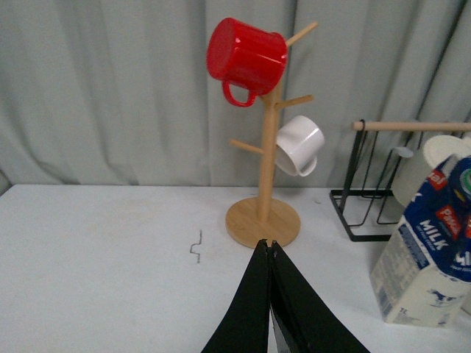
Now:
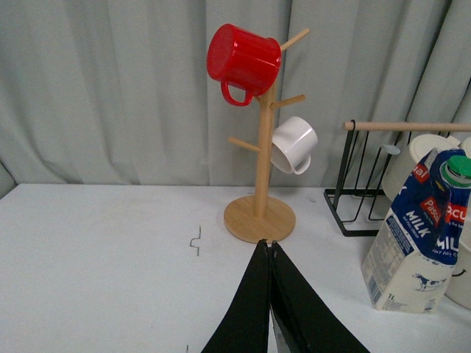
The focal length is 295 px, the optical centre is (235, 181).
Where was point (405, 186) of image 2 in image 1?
[419, 193]
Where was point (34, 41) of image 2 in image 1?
[23, 36]
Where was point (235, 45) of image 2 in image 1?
[237, 41]
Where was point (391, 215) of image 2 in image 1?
[404, 223]
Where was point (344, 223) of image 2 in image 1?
[351, 227]
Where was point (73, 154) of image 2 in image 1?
[68, 154]
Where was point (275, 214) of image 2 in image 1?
[279, 217]
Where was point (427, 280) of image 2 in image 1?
[444, 296]
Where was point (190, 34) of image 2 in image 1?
[189, 29]
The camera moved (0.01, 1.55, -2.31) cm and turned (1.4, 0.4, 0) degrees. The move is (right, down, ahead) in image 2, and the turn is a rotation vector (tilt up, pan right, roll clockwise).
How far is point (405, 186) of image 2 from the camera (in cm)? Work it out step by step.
Match in image 1: (419, 193)
Lens distortion: small
Without the rotation = (419, 193) rotated by (-1.4, -0.4, 0) degrees = (416, 200)
Disparity in y = 200 - 186 = 14 px
Pixels from centre = 200 - 181 = 19 px
Depth = (focal length · move down - pixels from centre · move ahead) / disparity = (295 · 1.55 - 19 · (-2.31)) / 14 = (457.25 - (-43.89)) / 14 = 501.14 / 14 = 35.8 cm
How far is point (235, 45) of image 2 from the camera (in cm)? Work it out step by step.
Match in image 1: (237, 41)
Lens distortion: small
Without the rotation = (237, 41) rotated by (-1.4, -0.4, 0) degrees = (235, 50)
Disparity in y = 50 - 45 = 5 px, too small to triangulate
Depth by eye ≈ 32.5 cm
